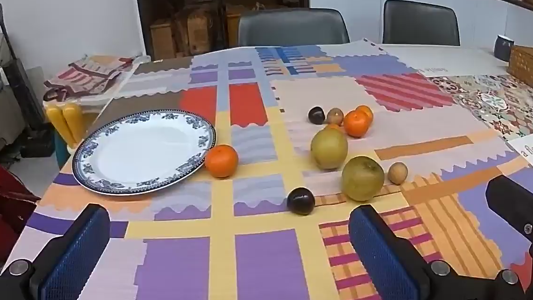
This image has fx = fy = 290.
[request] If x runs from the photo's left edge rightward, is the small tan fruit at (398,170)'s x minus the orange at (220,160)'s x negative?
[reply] no
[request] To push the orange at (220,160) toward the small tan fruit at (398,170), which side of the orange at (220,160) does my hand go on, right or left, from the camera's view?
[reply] left
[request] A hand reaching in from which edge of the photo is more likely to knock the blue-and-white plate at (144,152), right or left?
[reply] left
